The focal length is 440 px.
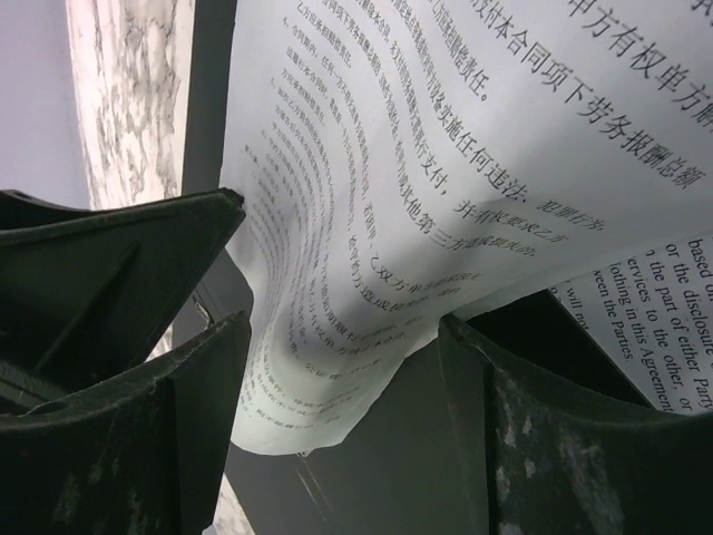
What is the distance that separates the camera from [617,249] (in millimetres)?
100

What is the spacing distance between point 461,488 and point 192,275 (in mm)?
131

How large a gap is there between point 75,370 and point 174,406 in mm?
71

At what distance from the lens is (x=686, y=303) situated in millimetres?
93

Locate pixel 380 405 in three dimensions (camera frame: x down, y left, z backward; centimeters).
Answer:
(6.1, -0.9, -19.8)

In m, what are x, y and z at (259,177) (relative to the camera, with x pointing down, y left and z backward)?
(-0.047, 0.051, -0.221)

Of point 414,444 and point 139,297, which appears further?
point 414,444

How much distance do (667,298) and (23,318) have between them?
7.13 inches

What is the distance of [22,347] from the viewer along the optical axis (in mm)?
136

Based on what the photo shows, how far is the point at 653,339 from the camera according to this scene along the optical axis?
0.328ft

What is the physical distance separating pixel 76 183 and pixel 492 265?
0.753 m

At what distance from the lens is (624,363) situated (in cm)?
10.7

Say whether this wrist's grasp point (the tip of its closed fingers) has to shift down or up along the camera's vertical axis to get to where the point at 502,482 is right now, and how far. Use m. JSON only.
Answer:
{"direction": "down", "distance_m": 0.025}

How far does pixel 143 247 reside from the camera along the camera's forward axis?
0.146m

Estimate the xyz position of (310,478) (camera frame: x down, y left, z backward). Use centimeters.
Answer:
(14.1, 3.4, -29.4)

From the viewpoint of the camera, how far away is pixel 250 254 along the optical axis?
256mm

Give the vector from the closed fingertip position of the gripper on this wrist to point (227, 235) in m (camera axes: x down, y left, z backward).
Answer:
(-0.032, 0.041, -0.005)

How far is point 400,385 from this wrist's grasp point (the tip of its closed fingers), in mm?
48

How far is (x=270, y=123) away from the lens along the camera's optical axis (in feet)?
0.654

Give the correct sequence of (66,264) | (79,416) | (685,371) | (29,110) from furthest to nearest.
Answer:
(29,110) → (66,264) → (685,371) → (79,416)

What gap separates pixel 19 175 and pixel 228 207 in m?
0.639

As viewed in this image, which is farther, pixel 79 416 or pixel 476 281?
pixel 476 281

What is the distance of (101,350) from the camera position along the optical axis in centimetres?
14.5

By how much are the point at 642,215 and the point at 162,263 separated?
13.9 centimetres

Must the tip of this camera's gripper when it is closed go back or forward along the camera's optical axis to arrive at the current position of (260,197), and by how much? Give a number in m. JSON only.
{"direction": "forward", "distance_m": 0.077}

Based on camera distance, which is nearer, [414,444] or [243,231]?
[414,444]

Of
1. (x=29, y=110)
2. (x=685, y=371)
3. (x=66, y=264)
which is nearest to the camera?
(x=685, y=371)
